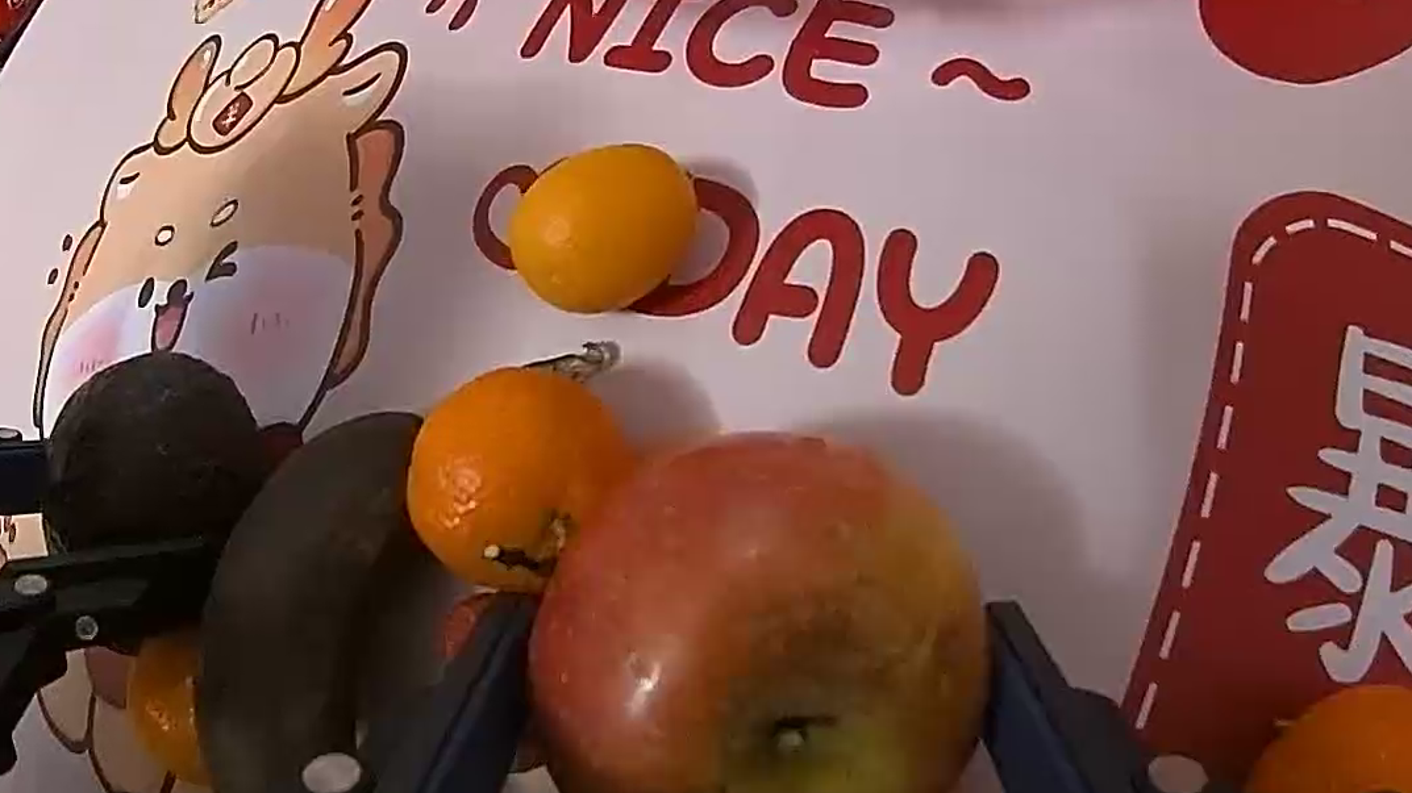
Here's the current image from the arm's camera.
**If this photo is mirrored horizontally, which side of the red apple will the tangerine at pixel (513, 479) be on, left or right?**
right

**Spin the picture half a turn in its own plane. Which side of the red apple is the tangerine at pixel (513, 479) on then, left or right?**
right

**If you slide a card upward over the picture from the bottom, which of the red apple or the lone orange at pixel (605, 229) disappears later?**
the lone orange

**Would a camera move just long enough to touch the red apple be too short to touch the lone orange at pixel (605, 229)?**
yes

